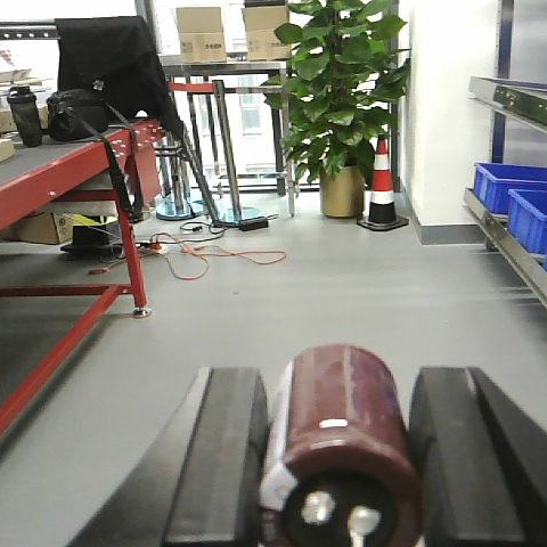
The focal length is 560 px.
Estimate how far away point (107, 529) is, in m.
0.070
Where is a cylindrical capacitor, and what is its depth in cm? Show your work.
Pixel: (344, 445)
Edge pixels: (268, 445), (408, 445)
Size in pixels = 408 - 268 = 140 px
True size ≈ 2.3 cm
Distance = focal length × true size / size in pixels = 560 × 2.3 / 140 = 9.2 cm
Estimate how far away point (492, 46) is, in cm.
258.0
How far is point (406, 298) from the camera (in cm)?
240.4
